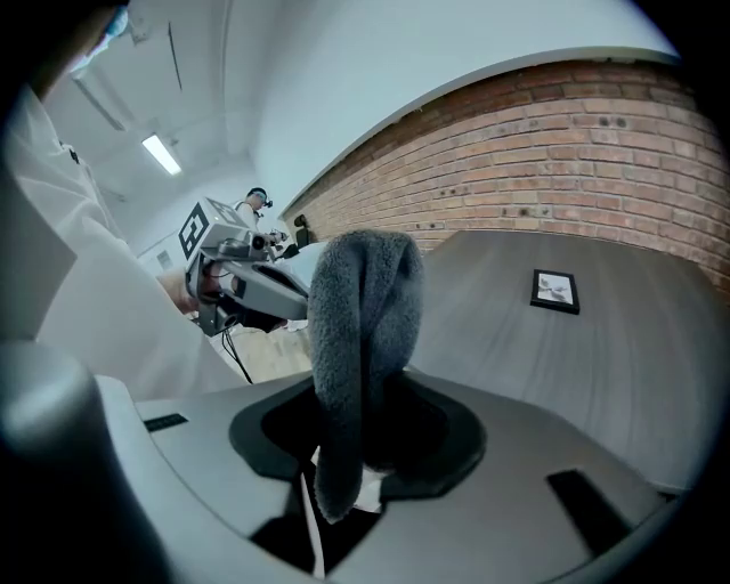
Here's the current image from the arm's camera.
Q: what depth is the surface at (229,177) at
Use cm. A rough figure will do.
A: 266 cm.
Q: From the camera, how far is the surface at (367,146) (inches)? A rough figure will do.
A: 40 in.
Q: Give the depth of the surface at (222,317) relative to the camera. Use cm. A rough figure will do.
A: 17 cm.
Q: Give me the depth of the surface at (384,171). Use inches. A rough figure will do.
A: 41 in.
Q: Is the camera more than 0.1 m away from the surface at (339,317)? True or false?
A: False.
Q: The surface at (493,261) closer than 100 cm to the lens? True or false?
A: True.
